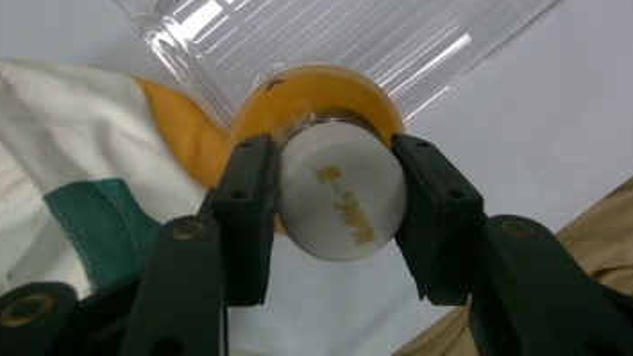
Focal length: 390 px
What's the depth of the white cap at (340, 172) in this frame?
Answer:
8.6 cm
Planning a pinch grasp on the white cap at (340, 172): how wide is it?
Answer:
2.9 cm
